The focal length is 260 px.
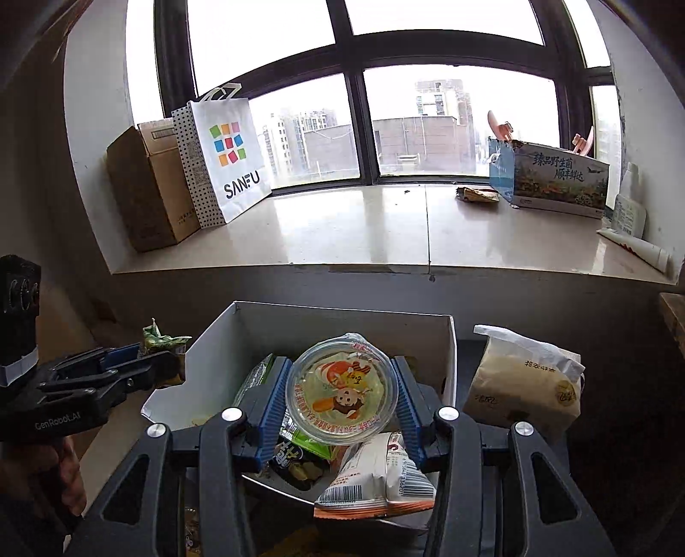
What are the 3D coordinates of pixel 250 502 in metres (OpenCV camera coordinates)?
(-0.100, 0.235, 0.221)

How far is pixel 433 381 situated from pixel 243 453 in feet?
0.937

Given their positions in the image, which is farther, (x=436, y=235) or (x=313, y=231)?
(x=313, y=231)

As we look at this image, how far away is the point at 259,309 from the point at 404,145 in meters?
0.720

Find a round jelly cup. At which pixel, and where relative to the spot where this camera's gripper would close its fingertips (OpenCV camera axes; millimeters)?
(341, 391), offset (1, 3, -24)

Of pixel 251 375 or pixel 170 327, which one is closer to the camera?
pixel 251 375

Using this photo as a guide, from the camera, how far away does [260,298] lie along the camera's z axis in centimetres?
45.5

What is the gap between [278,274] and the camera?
41.4 cm

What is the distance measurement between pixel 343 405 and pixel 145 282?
0.700m

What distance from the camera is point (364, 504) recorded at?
0.123 meters

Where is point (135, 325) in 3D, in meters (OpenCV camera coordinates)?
(-0.744, 0.108, 0.756)

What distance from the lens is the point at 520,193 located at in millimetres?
468

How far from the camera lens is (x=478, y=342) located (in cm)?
36.7

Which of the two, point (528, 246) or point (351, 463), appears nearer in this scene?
point (351, 463)

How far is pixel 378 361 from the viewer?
0.111 m

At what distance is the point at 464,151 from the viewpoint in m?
0.683

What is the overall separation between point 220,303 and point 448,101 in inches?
33.86

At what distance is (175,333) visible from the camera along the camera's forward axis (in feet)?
2.147
